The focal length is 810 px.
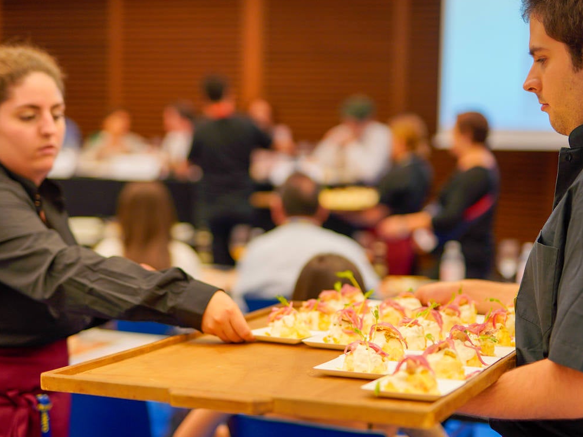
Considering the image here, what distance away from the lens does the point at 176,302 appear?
166 centimetres

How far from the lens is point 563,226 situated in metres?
1.35

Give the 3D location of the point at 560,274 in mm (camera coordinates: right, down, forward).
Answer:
(449, 93, 1354)

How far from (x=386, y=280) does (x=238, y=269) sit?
80cm

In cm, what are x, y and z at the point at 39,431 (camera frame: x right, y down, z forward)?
(-58, 49, 185)

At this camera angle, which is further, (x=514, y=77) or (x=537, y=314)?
(x=514, y=77)

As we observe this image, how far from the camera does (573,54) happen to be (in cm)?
134

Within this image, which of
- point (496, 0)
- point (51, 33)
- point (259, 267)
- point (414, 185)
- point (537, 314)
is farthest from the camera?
point (51, 33)

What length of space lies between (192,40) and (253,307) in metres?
6.98

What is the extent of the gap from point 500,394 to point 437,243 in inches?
175

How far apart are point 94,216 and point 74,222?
275 mm

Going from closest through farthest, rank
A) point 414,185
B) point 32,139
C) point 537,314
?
point 537,314, point 32,139, point 414,185

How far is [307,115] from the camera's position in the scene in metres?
9.57

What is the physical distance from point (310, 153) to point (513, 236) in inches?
93.3

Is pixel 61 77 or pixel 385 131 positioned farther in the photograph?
pixel 385 131

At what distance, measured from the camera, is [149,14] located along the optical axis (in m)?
10.1

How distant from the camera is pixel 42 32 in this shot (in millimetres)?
10581

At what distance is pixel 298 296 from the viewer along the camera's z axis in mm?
2300

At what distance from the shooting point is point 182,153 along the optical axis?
29.3ft

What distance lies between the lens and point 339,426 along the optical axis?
2.12 metres

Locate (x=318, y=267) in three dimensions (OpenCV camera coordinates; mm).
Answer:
(76, 139, 2303)

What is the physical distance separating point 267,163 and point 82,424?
18.6 ft

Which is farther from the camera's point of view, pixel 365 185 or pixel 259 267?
pixel 365 185
